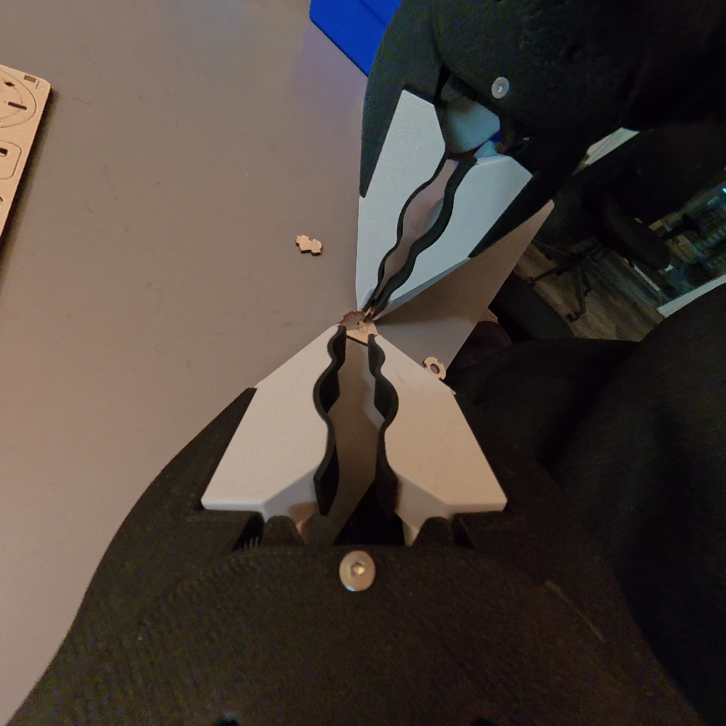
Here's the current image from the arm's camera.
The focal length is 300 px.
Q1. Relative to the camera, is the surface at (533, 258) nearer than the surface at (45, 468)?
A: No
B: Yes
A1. A: No

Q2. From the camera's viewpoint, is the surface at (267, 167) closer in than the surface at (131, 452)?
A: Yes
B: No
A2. B: No

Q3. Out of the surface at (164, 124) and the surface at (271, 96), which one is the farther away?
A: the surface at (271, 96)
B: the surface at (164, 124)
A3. A: the surface at (271, 96)

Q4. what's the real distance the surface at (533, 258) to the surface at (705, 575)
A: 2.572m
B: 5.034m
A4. A: 2.572m

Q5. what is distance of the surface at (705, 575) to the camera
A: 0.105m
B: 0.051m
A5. A: 0.105m

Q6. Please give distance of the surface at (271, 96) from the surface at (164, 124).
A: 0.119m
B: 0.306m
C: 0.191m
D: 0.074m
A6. A: 0.119m

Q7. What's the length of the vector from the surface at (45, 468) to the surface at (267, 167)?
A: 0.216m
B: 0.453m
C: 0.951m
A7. A: 0.216m

